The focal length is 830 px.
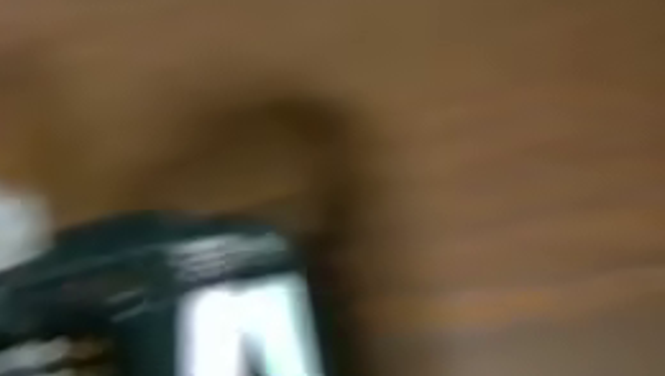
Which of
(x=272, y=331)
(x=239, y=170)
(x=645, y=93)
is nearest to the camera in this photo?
(x=645, y=93)

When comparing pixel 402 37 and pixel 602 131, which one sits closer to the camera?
pixel 602 131

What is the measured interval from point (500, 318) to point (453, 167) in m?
0.07

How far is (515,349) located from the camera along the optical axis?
35.2cm

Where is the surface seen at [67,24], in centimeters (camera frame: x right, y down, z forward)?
(-12.3, -7.8, 43.5)

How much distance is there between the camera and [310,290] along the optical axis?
1.222 ft

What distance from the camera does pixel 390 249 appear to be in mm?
374

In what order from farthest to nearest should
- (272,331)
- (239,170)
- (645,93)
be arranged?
(239,170) → (272,331) → (645,93)

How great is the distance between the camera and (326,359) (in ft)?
1.20

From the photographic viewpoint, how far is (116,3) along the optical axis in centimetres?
42.8

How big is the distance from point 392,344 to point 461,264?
0.05 meters

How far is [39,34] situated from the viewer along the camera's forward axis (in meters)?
0.44

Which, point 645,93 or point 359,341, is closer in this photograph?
point 645,93

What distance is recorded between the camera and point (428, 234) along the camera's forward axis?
1.214ft

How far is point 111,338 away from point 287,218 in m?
0.09

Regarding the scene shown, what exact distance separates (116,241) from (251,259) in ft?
0.21

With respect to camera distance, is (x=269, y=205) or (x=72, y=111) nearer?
(x=269, y=205)

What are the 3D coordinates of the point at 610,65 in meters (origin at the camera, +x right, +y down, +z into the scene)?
(0.122, -0.055, 0.353)

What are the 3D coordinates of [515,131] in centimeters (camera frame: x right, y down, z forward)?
(8.2, -2.5, 36.3)

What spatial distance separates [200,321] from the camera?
38.5 centimetres

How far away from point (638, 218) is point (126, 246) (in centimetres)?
20.6

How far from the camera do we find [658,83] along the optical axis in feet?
1.14

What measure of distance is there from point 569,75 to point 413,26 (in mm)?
75
